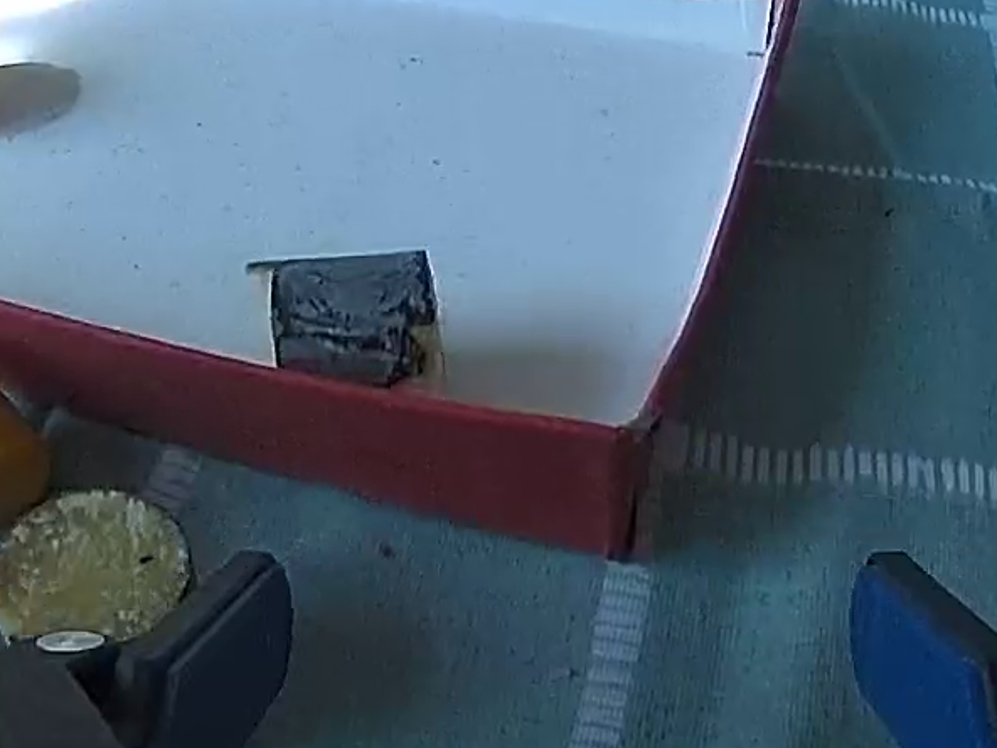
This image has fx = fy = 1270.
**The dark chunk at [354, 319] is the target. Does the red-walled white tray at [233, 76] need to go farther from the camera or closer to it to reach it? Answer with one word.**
closer

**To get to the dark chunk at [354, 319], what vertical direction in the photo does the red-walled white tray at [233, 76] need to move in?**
down

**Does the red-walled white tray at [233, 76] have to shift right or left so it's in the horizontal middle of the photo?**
right

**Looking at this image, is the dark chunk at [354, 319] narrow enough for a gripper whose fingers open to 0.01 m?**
no

